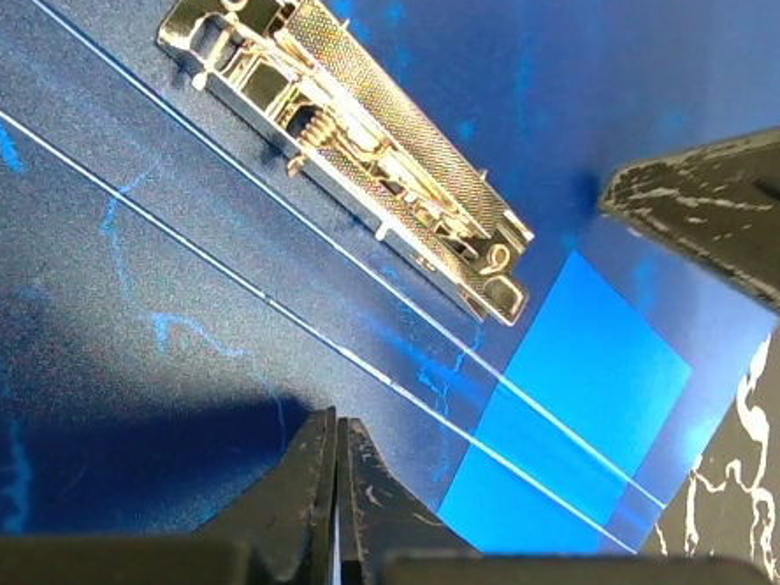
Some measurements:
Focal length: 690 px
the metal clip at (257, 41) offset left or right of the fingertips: left: 1.6cm
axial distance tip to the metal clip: 4.8cm
